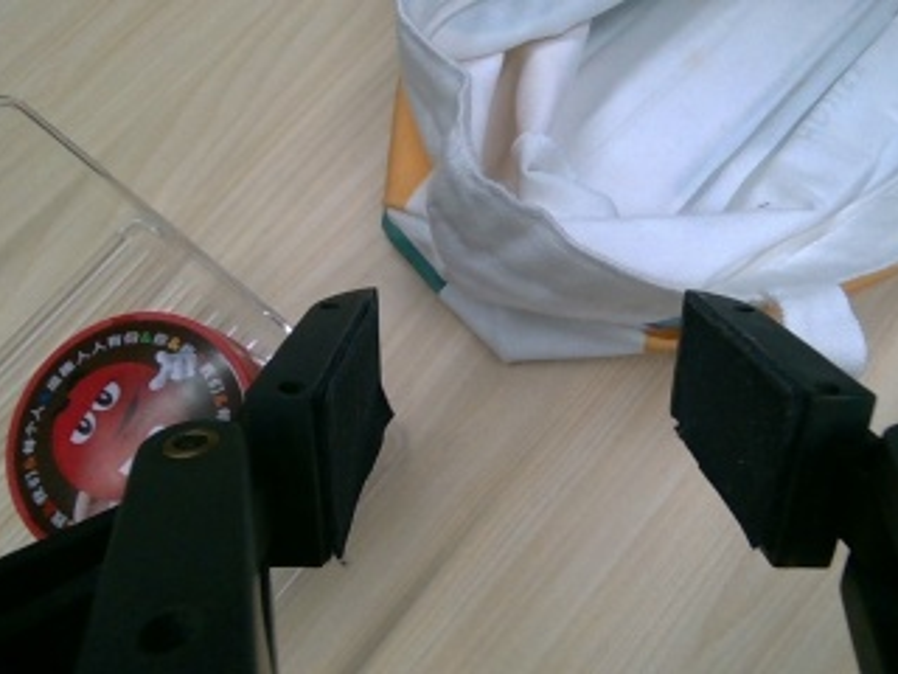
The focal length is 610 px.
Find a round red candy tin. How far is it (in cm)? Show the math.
Position in the image: (147, 372)
Endpoints: (9, 483), (213, 332)
Span in the image = √((213 − 9)² + (483 − 332)²) = 254 px
Actual span ≈ 6.2 cm
Depth = focal length × actual span ÷ span in the image = 610 × 6.2 ÷ 254 = 14.9 cm
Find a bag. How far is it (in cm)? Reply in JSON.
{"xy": [753, 150], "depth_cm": 24.2}
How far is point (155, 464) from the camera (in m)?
0.07
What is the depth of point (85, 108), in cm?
26.9
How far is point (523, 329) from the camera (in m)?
0.22
